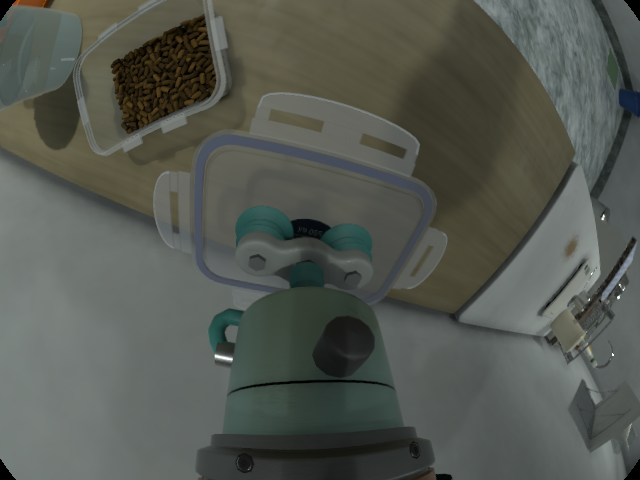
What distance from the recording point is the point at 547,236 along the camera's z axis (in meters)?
0.274

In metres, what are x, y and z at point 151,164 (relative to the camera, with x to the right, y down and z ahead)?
(-0.174, -0.078, 0.189)

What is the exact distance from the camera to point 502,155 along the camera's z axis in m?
0.205

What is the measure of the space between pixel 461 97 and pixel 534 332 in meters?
0.873

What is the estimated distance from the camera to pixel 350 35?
141mm

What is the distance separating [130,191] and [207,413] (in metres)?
0.239

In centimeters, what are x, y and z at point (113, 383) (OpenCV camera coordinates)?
(-14.9, 10.4, 9.8)

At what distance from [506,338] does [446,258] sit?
0.427 metres

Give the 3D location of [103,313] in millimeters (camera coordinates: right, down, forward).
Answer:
(-184, 62, 130)

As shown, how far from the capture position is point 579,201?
235mm

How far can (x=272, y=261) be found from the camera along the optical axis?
108 millimetres

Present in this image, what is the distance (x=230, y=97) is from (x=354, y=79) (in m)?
0.107

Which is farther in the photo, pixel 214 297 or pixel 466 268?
pixel 466 268

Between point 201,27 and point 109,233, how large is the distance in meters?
0.229

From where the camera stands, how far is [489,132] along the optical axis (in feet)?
0.625

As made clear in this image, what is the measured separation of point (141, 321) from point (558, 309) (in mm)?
967

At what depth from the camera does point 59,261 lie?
126mm

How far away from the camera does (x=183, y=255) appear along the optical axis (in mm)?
229

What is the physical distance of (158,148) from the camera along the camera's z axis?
0.181 metres

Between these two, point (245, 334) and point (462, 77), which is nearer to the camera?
point (245, 334)

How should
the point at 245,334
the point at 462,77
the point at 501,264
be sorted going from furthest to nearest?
the point at 501,264 → the point at 462,77 → the point at 245,334

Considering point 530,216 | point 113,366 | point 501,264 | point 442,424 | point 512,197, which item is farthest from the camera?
point 501,264
